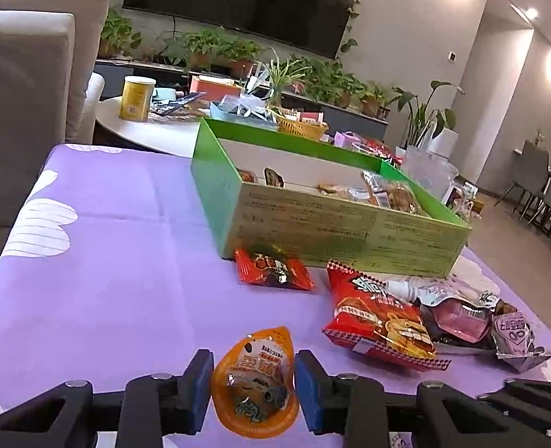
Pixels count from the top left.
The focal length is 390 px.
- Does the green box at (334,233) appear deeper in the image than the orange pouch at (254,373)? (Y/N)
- Y
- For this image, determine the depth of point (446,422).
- ~7.2 centimeters
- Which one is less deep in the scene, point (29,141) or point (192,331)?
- point (192,331)
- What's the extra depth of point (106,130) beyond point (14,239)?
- ~64.0 centimeters
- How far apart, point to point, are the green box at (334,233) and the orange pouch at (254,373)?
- ~22.5 centimeters
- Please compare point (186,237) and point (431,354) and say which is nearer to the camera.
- point (431,354)
